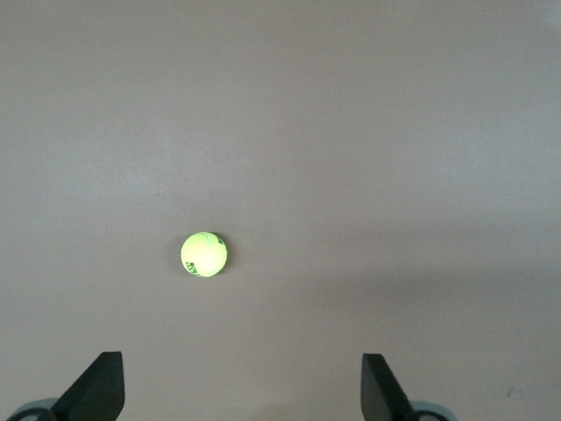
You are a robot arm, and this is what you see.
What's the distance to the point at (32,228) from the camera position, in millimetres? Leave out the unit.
635
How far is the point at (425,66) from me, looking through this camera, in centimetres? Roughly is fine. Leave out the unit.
64
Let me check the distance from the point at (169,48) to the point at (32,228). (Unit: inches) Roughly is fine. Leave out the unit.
14
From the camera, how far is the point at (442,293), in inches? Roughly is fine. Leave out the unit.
26
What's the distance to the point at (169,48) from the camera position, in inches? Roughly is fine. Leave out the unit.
25
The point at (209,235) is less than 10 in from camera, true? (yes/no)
no
